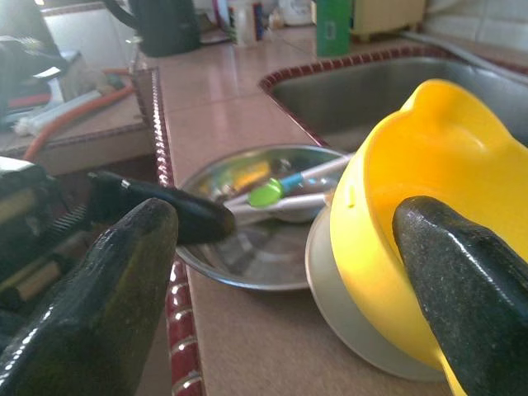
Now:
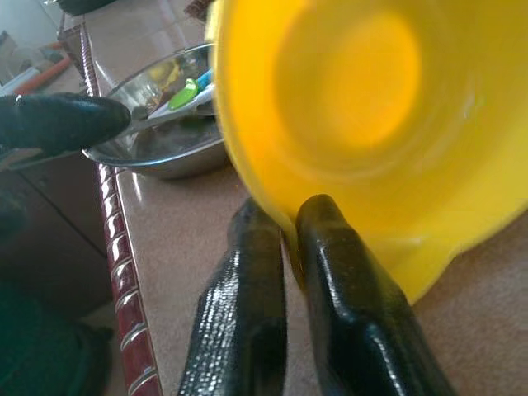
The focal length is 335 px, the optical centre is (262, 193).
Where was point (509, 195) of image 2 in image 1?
out of view
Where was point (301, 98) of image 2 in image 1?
hidden
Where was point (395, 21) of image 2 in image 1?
out of view
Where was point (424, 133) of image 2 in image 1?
out of view
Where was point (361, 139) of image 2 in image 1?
hidden
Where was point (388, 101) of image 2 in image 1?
hidden
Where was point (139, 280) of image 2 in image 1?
out of view
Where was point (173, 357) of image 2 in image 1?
out of view
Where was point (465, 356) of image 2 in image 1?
out of view
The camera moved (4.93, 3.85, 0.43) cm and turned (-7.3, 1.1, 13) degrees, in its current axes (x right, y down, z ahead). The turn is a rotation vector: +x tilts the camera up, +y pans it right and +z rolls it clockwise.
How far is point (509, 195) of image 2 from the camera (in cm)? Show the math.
Match in image 1: out of view, so can't triangulate
Depth ≈ 11.1 cm
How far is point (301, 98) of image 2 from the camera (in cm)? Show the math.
Match in image 1: hidden, so can't triangulate
Depth ≈ 11.9 cm
